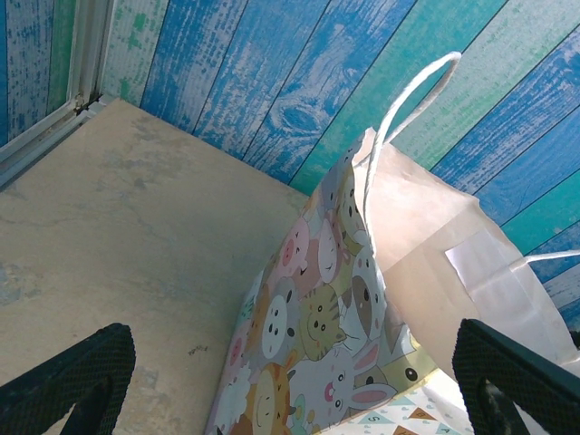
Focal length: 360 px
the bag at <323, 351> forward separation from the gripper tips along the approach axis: 0.08 m
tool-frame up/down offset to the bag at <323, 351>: down 0.09 m
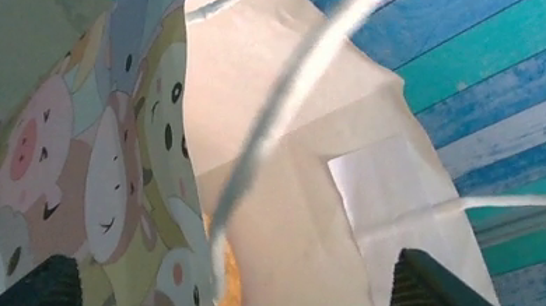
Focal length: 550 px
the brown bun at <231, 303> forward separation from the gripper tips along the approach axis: 0.12 m
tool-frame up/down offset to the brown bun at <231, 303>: down 0.14 m
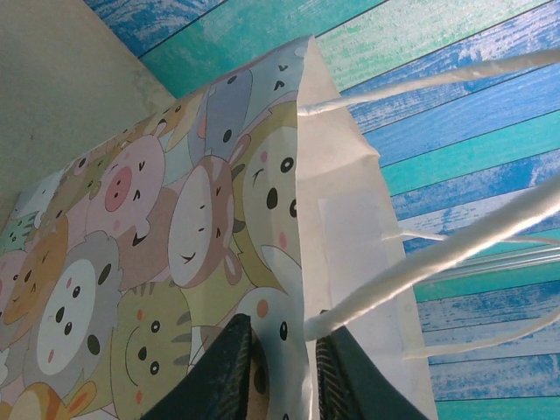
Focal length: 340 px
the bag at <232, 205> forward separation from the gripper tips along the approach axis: 0.04 m
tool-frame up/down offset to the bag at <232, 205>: up 0.02 m
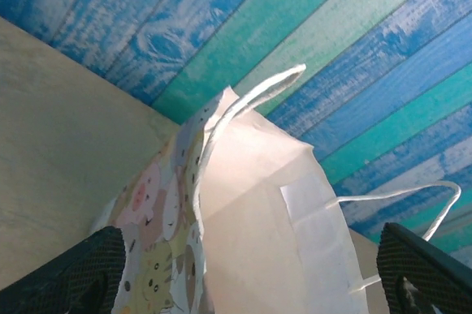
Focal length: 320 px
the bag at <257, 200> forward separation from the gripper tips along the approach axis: 0.20 m
